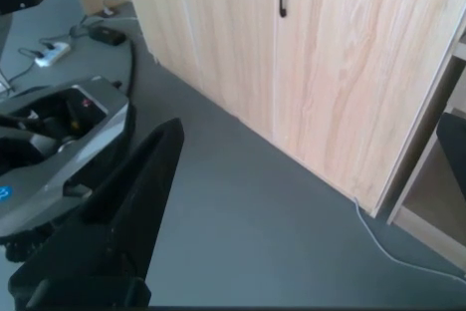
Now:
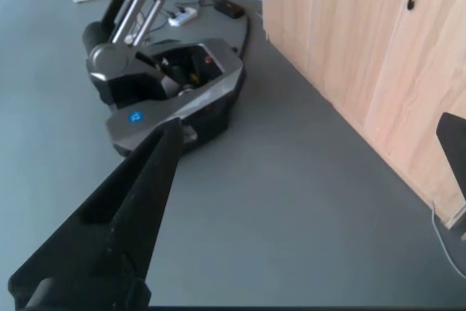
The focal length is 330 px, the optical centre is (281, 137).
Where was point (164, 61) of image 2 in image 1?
[32, 114]
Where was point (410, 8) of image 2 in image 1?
[283, 15]
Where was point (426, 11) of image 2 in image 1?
[299, 17]
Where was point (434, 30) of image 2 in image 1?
[311, 34]
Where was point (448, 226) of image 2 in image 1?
[373, 215]
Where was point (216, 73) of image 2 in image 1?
[99, 116]
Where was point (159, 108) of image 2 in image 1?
[34, 174]
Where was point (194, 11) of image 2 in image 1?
[66, 45]
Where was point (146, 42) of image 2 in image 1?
[10, 92]
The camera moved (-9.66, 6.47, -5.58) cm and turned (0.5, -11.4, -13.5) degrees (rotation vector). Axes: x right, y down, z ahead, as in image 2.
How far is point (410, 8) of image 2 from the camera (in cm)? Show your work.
In image 1: (283, 15)
Lens distortion: small
Without the rotation = (283, 15) rotated by (-0.5, 11.4, 13.5) degrees = (378, 26)
Parallax in x = 378 − 410 = -32 px
Pixels from centre = 378 − 281 = 97 px
Depth = (focal length × move right − pixels from centre × move ahead) ÷ parallax = (330 × (-9.66) − 97 × (-5.58)) ÷ (-32) = (-3187.8 − (-541.26)) ÷ (-32) = -2646.54 ÷ (-32) = 82.7 cm
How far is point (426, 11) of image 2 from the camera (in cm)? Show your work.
In image 1: (299, 17)
Lens distortion: small
Without the rotation = (299, 17) rotated by (-0.5, 11.4, 13.5) degrees = (394, 31)
Parallax in x = 394 − 426 = -32 px
Pixels from centre = 394 − 281 = 113 px
Depth = (focal length × move right − pixels from centre × move ahead) ÷ parallax = (330 × (-9.66) − 113 × (-5.58)) ÷ (-32) = (-3187.8 − (-630.54)) ÷ (-32) = -2557.26 ÷ (-32) = 79.9 cm
